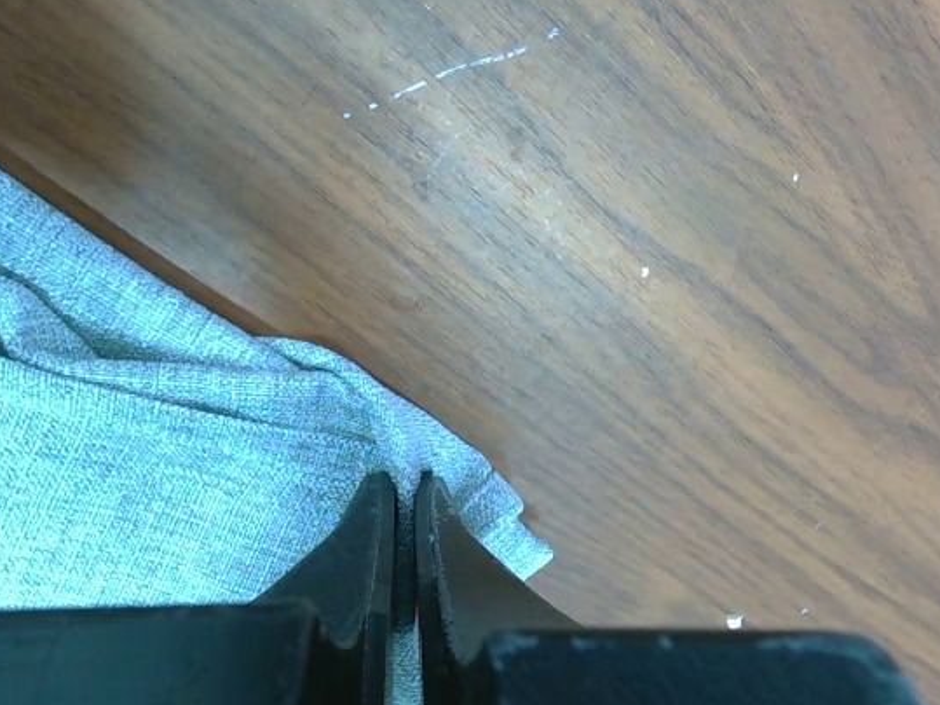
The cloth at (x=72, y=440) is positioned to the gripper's left.
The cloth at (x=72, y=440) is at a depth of 13.0 cm.
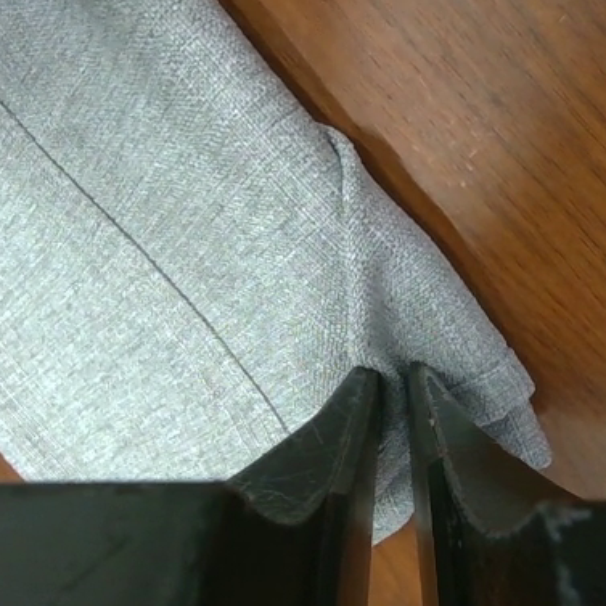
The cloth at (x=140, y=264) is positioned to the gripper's left.
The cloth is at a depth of 16.8 cm.
